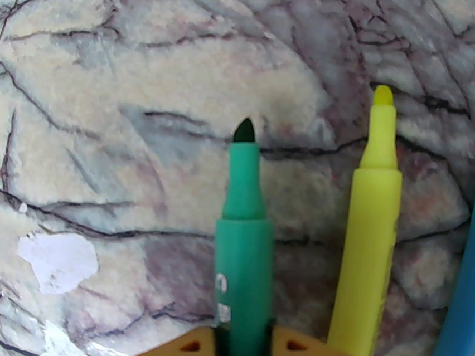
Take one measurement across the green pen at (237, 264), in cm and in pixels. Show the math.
Physical size ≈ 1.4 cm
Endpoints: (214, 264), (272, 264)
Size in the image = 272 - 214 = 58 px
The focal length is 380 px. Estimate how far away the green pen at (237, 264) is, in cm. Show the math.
Distance from the camera = focal length × physical size / size in the image = 380 × 1.4 / 58 = 9.2 cm
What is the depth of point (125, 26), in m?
0.130
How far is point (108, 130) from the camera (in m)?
0.123
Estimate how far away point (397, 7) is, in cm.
12.2
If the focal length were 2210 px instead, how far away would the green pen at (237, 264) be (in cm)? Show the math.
Distance from the camera = focal length × physical size / size in the image = 2210 × 1.4 / 58 = 53.3 cm
